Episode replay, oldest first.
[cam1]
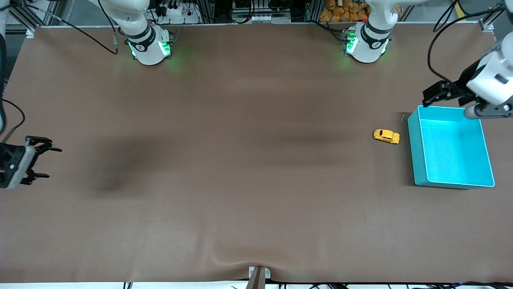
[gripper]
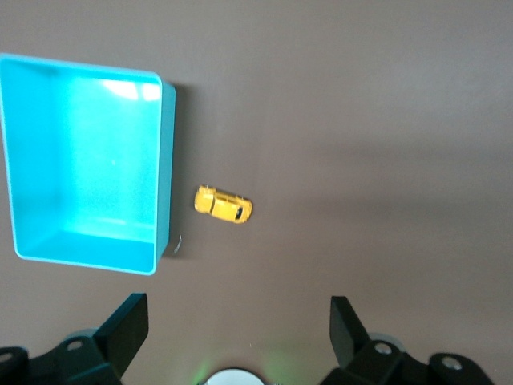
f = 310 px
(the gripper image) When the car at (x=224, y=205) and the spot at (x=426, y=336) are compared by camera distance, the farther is the spot at (x=426, y=336).
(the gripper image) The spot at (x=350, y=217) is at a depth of 59.0 cm.
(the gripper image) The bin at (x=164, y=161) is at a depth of 50.7 cm.
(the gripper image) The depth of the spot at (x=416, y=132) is 54.5 cm.
